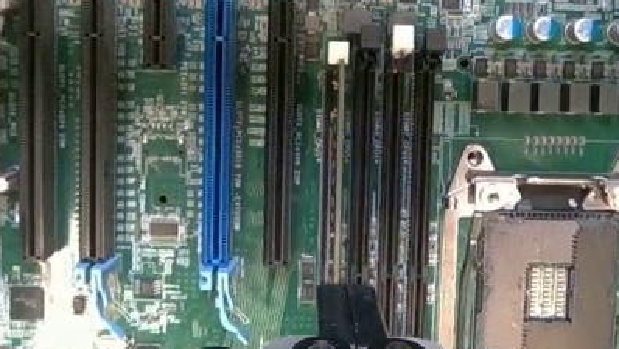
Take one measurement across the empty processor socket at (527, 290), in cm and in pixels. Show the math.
True span ≈ 5.0 cm
Endpoints: (479, 288), (617, 294)
Span in pixels = √((617 - 479)² + (294 - 288)²) = 138 px
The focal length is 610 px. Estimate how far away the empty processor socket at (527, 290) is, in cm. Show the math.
Distance from the camera = focal length × true span / span in pixels = 610 × 5.0 / 138 = 22.1 cm
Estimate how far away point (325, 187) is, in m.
0.21
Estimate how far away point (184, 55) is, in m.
0.21
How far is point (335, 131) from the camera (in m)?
0.21
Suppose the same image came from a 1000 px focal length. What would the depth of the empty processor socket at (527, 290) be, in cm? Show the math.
Distance from the camera = focal length × true span / span in pixels = 1000 × 5.0 / 138 = 36.2 cm
